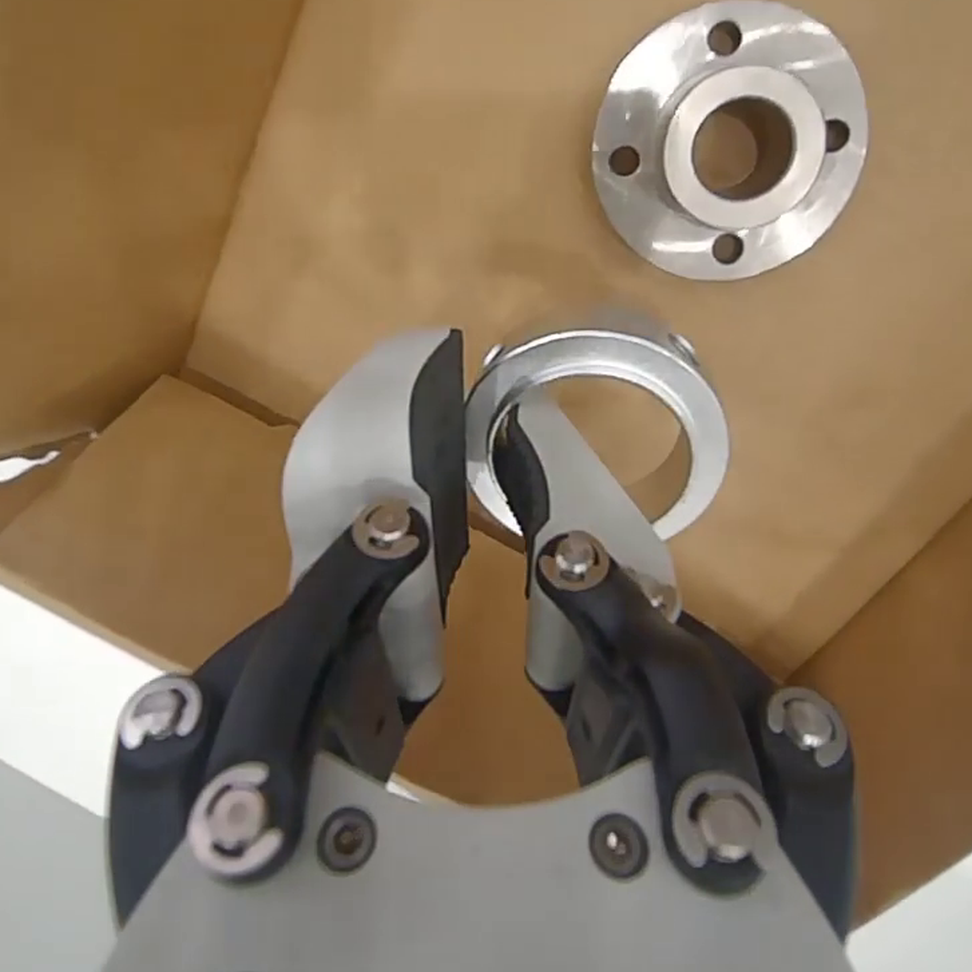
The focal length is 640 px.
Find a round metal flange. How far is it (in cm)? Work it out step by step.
Location: (761, 64)
Endpoints: (730, 0), (730, 278)
Apparent size = 278 − 0 = 278 px
Physical size ≈ 5.6 cm
Distance = focal length × physical size / apparent size = 640 × 5.6 / 278 = 12.9 cm
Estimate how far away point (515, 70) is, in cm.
14.0
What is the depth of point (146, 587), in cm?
13.1
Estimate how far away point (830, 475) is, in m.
0.16
